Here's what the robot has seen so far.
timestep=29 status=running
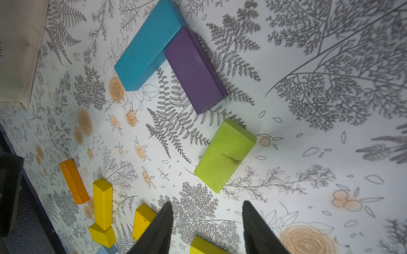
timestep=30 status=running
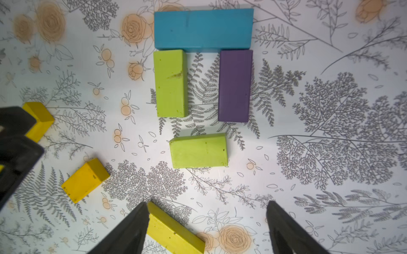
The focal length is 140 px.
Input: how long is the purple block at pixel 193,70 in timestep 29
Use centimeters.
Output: around 6.1 centimeters
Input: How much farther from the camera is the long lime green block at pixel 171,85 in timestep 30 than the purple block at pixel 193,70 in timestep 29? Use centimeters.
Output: 2.4 centimeters
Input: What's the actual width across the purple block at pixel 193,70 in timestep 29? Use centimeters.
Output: around 3.0 centimeters
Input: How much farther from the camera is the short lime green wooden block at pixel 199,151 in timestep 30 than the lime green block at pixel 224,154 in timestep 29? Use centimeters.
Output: 2.5 centimeters
